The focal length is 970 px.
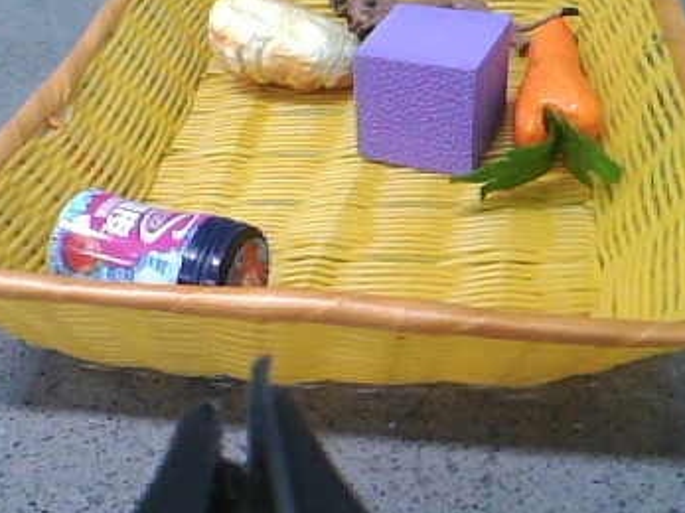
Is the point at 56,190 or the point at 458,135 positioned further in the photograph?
the point at 458,135

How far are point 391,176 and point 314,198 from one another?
0.041 metres

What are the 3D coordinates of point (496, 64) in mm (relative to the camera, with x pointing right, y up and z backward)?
(73, 92, -474)

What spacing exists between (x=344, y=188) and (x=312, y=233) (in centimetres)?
4.1

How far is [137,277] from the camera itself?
356mm

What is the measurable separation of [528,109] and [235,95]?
0.171m

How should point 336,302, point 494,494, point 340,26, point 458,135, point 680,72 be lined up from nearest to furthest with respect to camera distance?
point 336,302
point 494,494
point 680,72
point 458,135
point 340,26

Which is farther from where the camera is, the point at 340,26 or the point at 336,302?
the point at 340,26

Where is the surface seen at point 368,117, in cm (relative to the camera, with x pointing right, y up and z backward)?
(1.3, 6.9, -48.1)

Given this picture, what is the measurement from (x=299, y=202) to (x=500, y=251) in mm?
100

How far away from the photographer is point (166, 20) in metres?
0.557

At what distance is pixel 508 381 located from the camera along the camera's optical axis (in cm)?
35.1

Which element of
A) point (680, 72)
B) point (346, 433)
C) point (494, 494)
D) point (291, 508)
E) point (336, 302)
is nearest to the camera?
point (291, 508)

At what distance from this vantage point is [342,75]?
536mm

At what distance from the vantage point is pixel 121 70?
50.7 cm

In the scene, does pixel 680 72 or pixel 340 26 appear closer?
pixel 680 72

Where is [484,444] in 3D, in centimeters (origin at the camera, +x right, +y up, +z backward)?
(4.8, -6.5, -35.0)

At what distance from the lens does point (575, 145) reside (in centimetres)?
44.5

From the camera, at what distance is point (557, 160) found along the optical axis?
0.478 metres

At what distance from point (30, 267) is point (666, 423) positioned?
24.7 cm

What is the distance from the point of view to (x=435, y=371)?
1.128ft

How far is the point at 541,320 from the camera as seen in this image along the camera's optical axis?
1.004 feet

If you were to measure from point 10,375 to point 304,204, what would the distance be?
0.161 meters
